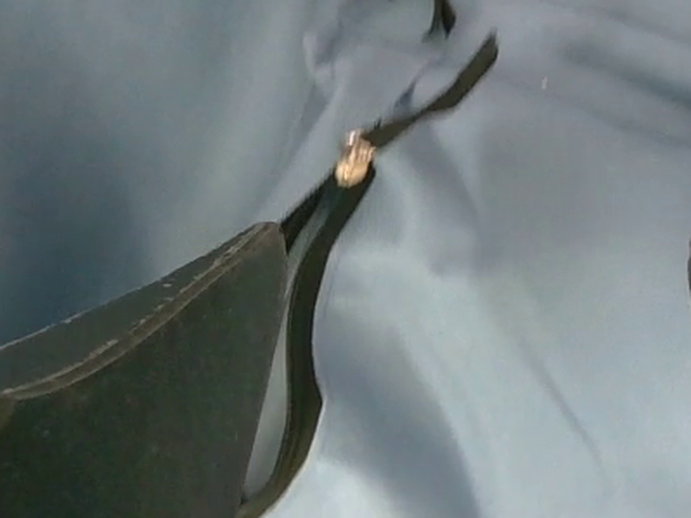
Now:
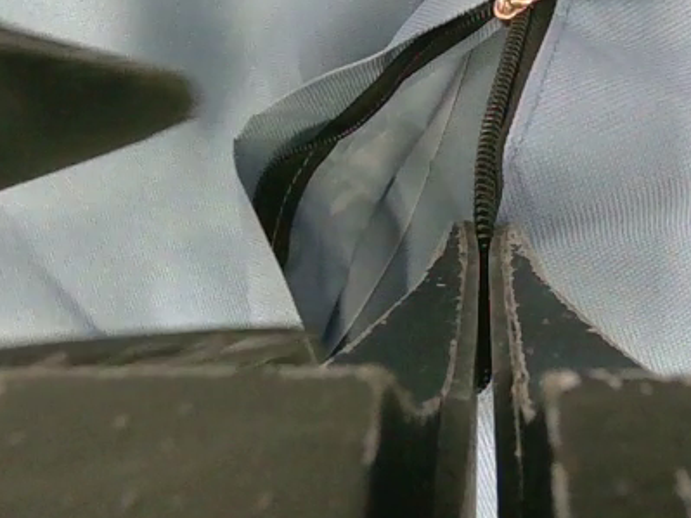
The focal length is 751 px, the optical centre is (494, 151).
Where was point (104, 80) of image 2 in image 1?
moved
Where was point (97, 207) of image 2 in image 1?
out of view
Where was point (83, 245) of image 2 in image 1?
out of view
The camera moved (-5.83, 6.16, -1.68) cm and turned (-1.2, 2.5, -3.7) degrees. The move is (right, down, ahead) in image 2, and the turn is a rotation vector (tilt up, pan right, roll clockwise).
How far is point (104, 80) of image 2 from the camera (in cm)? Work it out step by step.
In image 1: it moved, so can't triangulate
Depth: about 17.8 cm
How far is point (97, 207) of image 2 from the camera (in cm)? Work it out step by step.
In image 1: out of view, so can't triangulate
Depth: about 25.3 cm
